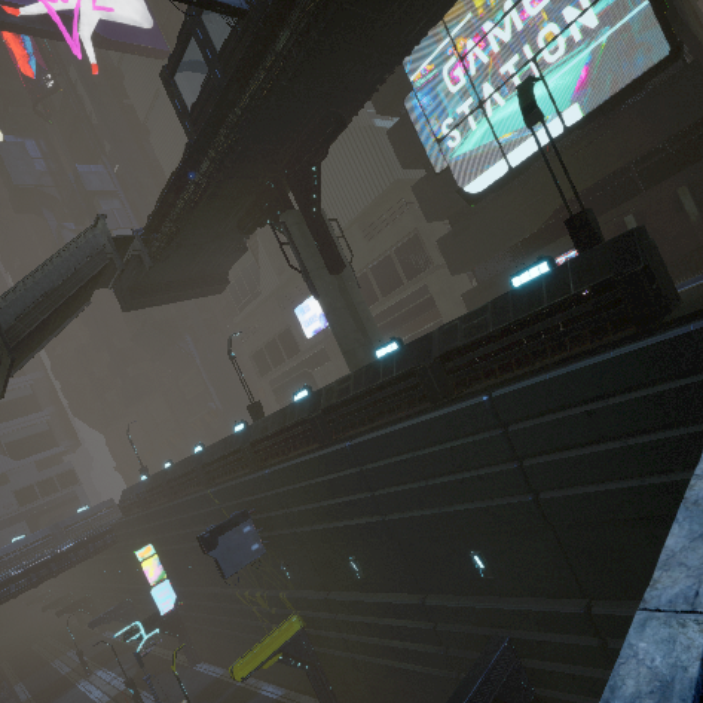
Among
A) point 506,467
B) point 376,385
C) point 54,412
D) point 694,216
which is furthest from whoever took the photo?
point 54,412

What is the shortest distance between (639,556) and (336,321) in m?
13.1

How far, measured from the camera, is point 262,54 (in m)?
15.4

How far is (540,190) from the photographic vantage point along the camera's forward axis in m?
20.0

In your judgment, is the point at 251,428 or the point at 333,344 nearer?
the point at 251,428

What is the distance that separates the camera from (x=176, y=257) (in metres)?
24.6

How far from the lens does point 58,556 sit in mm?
37804

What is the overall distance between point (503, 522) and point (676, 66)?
681 inches

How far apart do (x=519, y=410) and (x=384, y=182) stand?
76.7 feet

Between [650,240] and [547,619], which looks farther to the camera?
[547,619]

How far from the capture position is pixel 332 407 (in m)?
17.3

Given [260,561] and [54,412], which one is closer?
[260,561]

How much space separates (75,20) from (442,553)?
44.9m

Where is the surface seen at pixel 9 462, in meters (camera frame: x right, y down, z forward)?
(-49.00, 16.41, 71.50)

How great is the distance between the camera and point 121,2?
41747 mm

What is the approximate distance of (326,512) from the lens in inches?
715

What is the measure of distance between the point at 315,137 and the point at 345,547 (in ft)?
51.8

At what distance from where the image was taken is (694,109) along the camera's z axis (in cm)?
1581

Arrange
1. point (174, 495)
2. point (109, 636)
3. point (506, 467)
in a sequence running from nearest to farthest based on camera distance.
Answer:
point (506, 467), point (174, 495), point (109, 636)

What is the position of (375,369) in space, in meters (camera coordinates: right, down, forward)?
(0.83, 0.64, 15.68)

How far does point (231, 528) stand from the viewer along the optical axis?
21.2m

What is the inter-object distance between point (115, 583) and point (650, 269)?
54.0 m

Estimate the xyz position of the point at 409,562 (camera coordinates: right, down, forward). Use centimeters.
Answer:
(203, 733, 1588)
